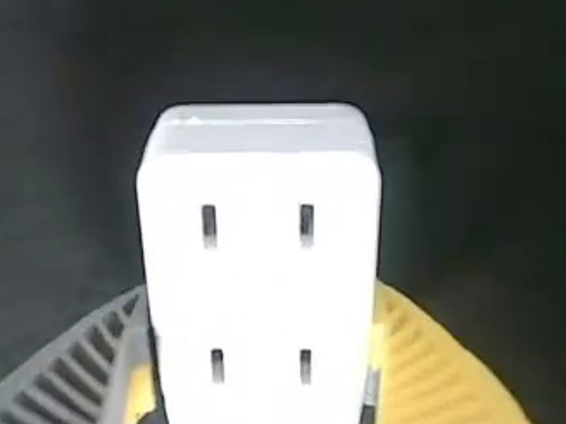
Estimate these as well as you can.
how far the white outlet block at pixel (x=257, y=252) from the spot at (x=490, y=219)
(Unit: millimetres)
55 mm
Distance of the white outlet block at pixel (x=257, y=252) from the lens in millimetres?
113 mm
How far away does the spot at (x=490, y=219) sit from the point where this was shot in millimetres?
148 mm
Between the spot at (x=163, y=12) and the spot at (x=392, y=54), what's the distance in millimetres?
39 mm
Camera distance of the spot at (x=61, y=223) in millimetres?
148 mm
Say whether the spot at (x=556, y=259) is located less than 100 mm from the camera that shot this. Yes or no?
No
